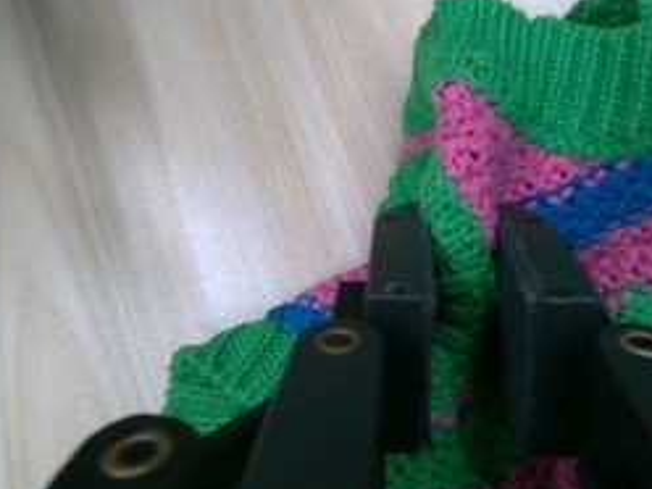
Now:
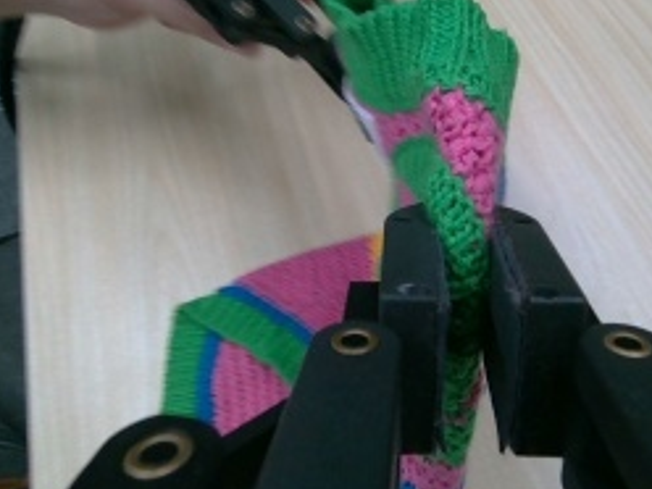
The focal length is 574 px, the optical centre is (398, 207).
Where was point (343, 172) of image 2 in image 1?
hidden
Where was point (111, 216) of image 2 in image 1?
out of view
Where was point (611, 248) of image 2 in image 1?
out of view
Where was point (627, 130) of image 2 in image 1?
out of view
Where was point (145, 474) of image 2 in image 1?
on the gripper
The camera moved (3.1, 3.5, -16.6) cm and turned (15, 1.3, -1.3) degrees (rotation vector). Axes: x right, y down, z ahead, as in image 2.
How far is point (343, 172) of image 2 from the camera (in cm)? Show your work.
Match in image 1: hidden, so can't triangulate
Depth by eye: about 30.0 cm
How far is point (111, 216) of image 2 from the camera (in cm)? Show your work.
Match in image 1: out of view, so can't triangulate
Depth by eye: about 29.4 cm
